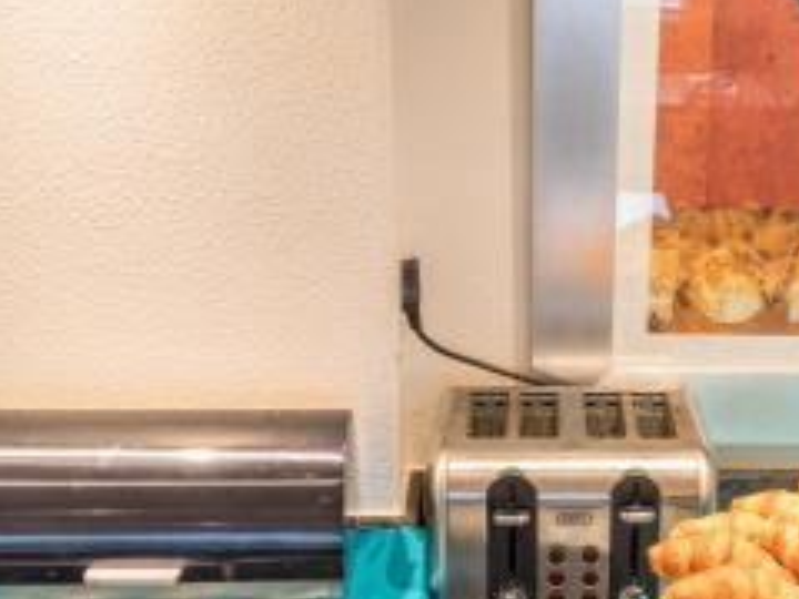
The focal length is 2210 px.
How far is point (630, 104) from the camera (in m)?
2.172
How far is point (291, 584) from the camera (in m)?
1.957
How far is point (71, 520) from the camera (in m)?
1.915
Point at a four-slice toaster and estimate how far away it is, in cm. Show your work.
Position in the image: (560, 507)
Endpoints: (434, 587), (697, 424)
Apparent span = sqrt((697 - 434)^2 + (587 - 424)^2) = 309 px
Real span: about 28.6 cm
Depth = focal length * real span / apparent span = 2210 * 28.6 / 309 = 204.6 cm
